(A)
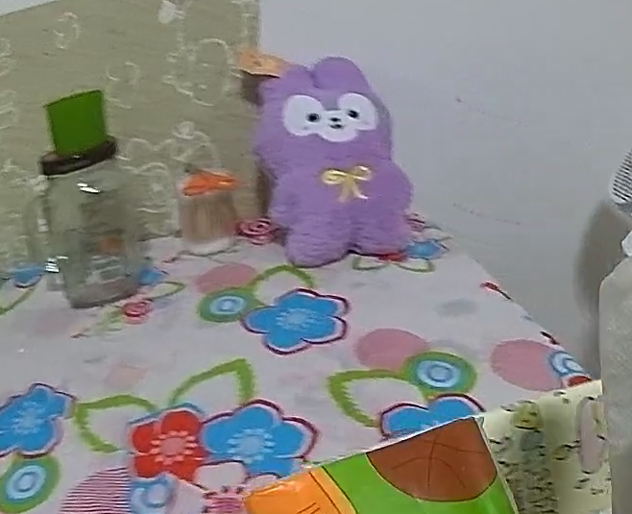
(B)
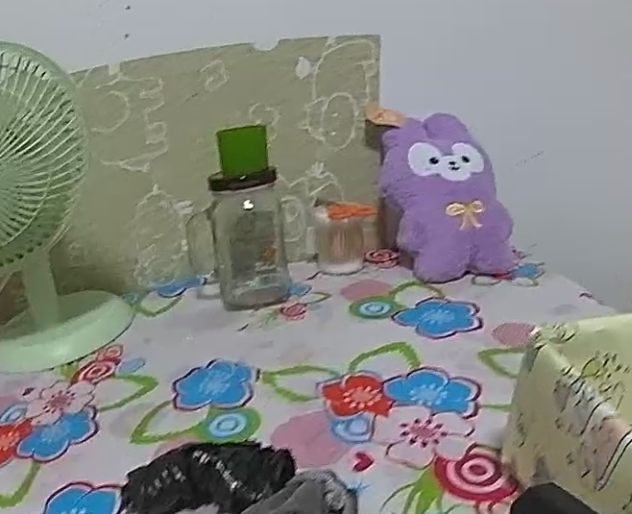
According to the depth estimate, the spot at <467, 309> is 22.2 inches from the camera.
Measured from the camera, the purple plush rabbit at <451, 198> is 25.4 inches away.
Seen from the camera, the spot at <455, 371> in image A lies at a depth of 15.2 inches.
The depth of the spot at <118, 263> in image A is 20.1 inches.
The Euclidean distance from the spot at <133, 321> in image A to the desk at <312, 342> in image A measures 6.4 inches.
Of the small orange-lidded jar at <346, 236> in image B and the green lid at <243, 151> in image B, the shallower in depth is the green lid.
